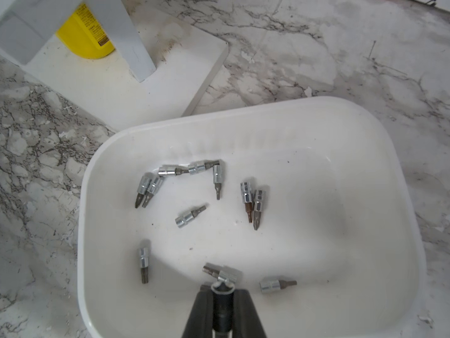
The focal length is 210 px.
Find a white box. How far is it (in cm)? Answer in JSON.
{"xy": [338, 210], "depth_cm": 20.9}
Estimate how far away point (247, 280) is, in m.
0.204
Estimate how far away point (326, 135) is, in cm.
20.1
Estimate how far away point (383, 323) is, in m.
0.140
